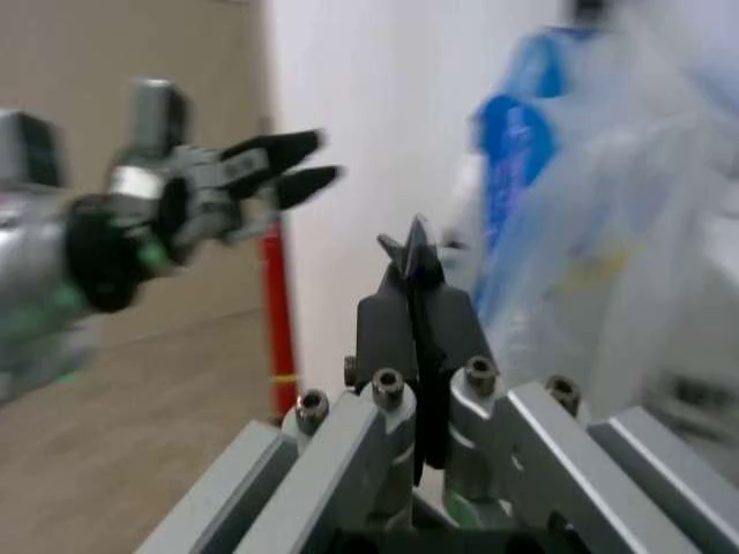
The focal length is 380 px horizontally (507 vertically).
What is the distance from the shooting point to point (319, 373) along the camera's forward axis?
3.176ft

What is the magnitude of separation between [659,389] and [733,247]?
0.10m

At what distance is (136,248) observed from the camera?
259mm

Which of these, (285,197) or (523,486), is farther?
(285,197)

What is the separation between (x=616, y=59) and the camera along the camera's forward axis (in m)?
0.32

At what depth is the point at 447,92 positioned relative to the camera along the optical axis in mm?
519

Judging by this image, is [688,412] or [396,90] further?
[396,90]

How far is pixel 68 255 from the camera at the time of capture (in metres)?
0.26

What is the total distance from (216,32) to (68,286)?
2.35 metres

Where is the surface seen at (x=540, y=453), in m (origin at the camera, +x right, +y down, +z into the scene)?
(0.033, 0.024, 0.068)

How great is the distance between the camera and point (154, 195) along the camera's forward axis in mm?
248

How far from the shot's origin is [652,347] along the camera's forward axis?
0.30 m

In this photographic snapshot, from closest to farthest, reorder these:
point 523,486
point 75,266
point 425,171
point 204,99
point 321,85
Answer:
point 523,486 < point 75,266 < point 425,171 < point 321,85 < point 204,99

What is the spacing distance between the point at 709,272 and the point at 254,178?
1.047 feet

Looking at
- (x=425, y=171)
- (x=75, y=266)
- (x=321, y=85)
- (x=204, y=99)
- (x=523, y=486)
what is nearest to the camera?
(x=523, y=486)

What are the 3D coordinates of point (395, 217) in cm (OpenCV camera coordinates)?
(5.3, -8.3, 64.4)

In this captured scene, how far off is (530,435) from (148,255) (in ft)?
0.86

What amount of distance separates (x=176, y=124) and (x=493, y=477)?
0.911 feet

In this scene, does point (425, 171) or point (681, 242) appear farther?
point (425, 171)

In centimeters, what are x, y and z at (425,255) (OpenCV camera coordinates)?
(2.1, -0.7, 13.1)

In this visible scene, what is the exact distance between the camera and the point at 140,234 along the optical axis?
0.25 meters

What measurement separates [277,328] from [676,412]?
94.6 centimetres

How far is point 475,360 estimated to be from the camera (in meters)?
0.09
